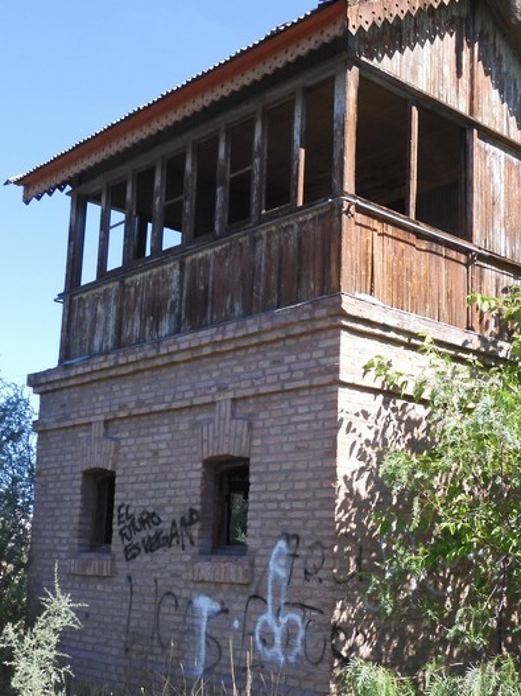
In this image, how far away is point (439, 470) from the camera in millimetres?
7157

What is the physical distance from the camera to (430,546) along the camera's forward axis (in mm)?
7353

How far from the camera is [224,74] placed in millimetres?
9176

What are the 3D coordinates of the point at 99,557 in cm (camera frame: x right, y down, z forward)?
(-181, 236, 1019)

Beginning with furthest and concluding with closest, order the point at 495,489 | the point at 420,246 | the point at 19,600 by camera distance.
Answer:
the point at 19,600 → the point at 420,246 → the point at 495,489

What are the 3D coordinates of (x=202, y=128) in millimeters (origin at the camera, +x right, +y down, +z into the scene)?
(-652, -2463, 10469)

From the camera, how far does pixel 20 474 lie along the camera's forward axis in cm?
1200

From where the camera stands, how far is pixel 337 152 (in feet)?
27.9

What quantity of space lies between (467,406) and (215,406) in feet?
8.95

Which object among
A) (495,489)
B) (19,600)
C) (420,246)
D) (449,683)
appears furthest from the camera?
(19,600)

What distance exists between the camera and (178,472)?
943cm

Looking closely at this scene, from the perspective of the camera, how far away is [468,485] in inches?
298

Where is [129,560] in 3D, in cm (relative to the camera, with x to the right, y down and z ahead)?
(-142, 230, 980)

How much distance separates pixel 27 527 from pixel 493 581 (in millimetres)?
6788

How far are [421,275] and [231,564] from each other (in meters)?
3.32

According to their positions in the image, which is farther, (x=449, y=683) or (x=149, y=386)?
(x=149, y=386)

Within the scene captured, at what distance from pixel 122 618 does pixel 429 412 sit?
4.06 metres

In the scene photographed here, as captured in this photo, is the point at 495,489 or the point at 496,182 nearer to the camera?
the point at 495,489

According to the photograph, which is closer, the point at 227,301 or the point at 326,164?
the point at 227,301

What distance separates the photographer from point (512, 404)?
21.5ft

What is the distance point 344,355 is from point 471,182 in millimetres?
3125

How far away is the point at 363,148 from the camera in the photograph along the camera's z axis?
11.5m

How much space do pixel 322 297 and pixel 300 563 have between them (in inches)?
91.8
